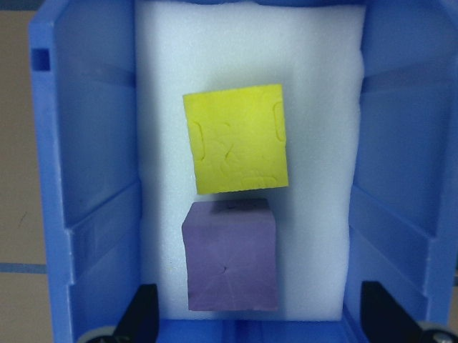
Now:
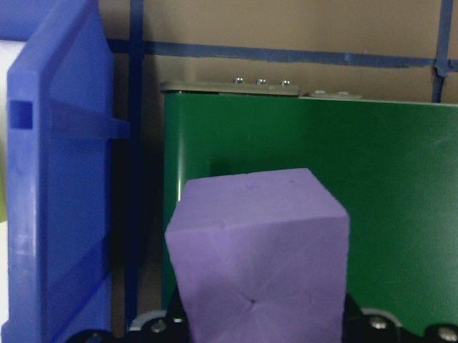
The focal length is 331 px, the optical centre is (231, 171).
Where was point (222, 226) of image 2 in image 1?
moved
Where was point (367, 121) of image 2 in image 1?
out of view
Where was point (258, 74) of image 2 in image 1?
out of view
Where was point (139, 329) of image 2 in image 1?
on the gripper
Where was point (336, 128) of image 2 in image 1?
out of view
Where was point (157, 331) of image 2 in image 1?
on the gripper
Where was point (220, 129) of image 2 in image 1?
out of view
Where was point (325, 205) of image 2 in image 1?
moved
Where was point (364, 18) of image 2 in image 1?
out of view
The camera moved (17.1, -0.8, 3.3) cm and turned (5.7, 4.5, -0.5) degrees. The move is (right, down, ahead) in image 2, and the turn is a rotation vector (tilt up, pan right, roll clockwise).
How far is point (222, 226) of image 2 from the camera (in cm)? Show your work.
Match in image 1: it moved, so can't triangulate
Estimated depth: about 11.6 cm
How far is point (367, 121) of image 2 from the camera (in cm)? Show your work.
Match in image 1: out of view, so can't triangulate
Estimated depth: about 20.0 cm
